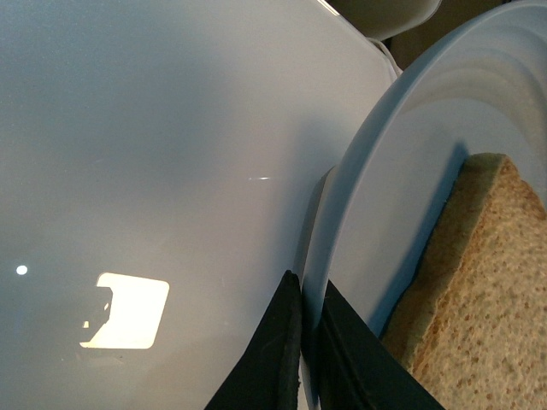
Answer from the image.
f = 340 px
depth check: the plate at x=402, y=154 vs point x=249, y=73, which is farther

point x=249, y=73

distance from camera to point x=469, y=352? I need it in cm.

12.8

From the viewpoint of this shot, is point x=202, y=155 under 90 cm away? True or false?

True

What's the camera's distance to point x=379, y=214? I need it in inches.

4.8

